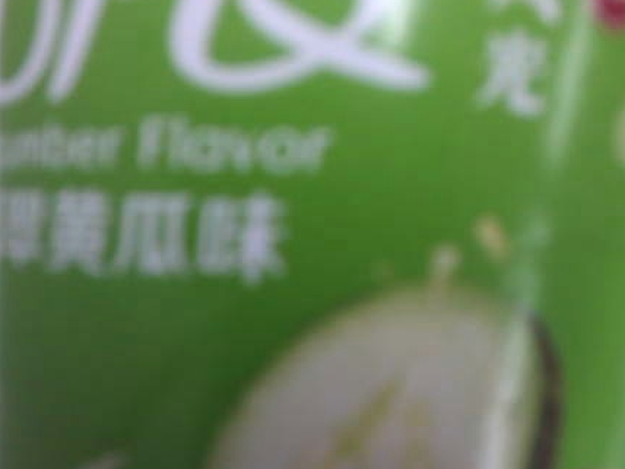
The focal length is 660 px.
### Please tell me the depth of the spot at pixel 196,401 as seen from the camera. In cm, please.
About 3.9 centimeters.

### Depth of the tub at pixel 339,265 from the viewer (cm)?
About 3.8 centimeters.

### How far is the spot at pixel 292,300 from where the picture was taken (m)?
About 0.038 meters.

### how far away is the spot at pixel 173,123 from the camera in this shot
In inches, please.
About 1.5 inches.

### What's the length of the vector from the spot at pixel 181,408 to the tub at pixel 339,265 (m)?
About 0.013 meters.

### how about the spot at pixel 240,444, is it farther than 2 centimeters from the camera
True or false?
True.

